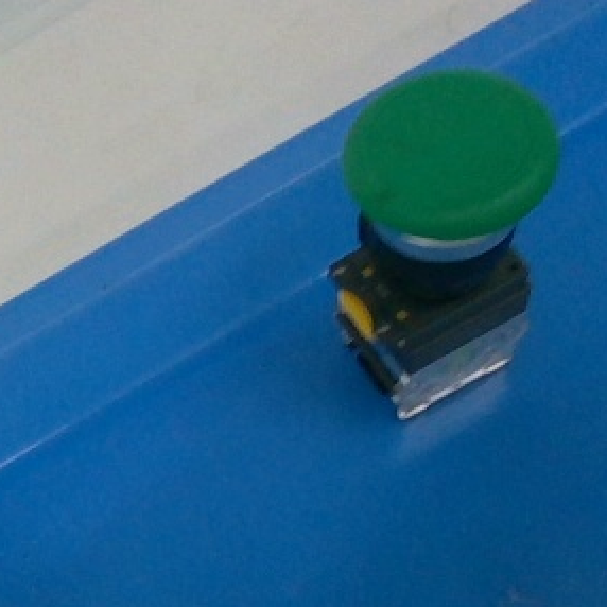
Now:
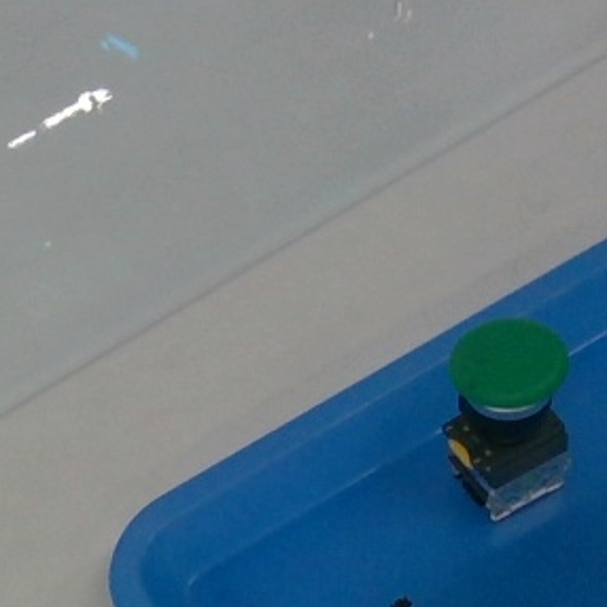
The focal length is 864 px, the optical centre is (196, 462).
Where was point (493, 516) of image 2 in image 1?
[402, 413]
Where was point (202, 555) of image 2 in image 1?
out of view
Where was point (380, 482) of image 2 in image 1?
[234, 354]
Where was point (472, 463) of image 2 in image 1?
[374, 332]
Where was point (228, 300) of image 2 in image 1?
[25, 63]
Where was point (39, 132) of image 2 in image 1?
out of view
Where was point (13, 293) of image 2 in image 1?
out of view
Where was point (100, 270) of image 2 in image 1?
out of view
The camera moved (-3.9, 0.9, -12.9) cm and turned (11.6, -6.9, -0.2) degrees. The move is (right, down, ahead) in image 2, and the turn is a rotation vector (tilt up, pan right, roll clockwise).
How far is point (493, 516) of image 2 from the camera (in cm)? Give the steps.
Same point in image 1: (402, 413)
Lens distortion: small
Corrected for the turn = (402, 413) rotated by (-11.6, 6.9, 0.2) degrees = (519, 592)
Parallax in y = 592 − 516 = 76 px
Pixels from centre = 592 − 462 = 130 px
Depth = (focal length × move down − pixels from centre × move ahead) / parallax = (864 × 0.9 − 130 × (-12.9)) / 76 = (777.6 − (-1677)) / 76 = 2454.6 / 76 = 32.3 cm
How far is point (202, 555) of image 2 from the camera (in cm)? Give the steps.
Same point in image 1: out of view, so can't triangulate
Depth by eye ≈ 35.4 cm
